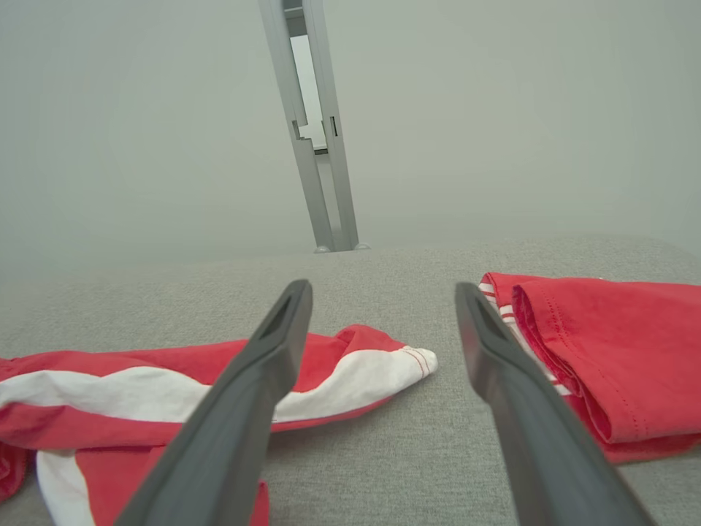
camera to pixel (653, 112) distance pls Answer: about 608 mm
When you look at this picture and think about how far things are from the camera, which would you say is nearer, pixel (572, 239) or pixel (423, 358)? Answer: pixel (423, 358)
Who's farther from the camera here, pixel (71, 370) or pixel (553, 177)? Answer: pixel (553, 177)
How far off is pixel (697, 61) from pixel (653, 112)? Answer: about 100 mm
